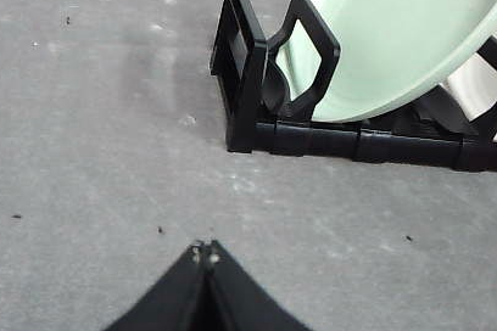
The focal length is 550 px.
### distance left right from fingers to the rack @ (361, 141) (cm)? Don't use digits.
right by eleven centimetres

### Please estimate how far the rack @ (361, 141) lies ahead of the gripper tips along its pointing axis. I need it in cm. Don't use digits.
twenty-four centimetres

